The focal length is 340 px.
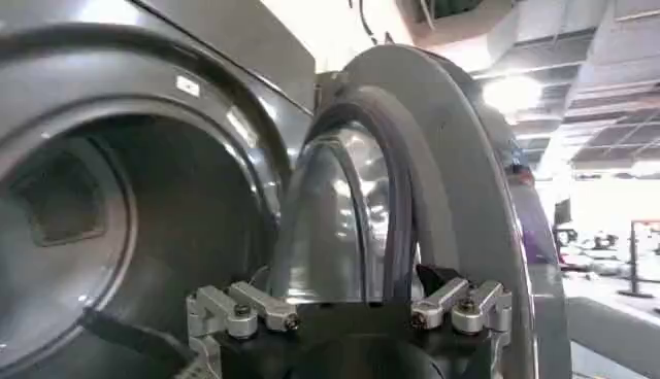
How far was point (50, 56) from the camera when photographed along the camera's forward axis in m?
0.327

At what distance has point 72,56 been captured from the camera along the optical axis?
34.3 cm

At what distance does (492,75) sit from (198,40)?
6900 millimetres

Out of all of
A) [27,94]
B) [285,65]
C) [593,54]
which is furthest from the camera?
[593,54]

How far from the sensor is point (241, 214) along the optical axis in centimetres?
58.7

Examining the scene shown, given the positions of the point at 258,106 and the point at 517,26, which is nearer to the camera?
the point at 258,106

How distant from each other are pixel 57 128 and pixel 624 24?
6012 millimetres

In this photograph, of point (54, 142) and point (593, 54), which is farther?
point (593, 54)

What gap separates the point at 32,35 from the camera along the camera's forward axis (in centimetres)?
31.3

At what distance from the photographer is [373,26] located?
3.531 m

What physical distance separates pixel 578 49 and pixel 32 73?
7233mm

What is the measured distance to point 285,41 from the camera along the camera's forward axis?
0.637 metres

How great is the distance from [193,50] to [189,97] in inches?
2.42

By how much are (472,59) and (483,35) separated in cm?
63.5

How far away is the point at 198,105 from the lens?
0.488 meters

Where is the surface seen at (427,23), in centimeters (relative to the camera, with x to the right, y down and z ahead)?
(154.5, -273.1, 541.3)

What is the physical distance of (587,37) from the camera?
18.238 feet

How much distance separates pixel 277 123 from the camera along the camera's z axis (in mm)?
619

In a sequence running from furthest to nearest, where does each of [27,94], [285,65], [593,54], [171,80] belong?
[593,54]
[285,65]
[171,80]
[27,94]

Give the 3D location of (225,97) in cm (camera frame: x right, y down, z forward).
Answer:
(-16.3, -14.9, 52.4)

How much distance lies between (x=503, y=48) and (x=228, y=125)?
20.762 feet

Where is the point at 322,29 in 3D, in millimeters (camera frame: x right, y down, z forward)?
(-63, -1214, 2501)

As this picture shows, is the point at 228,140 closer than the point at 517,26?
Yes
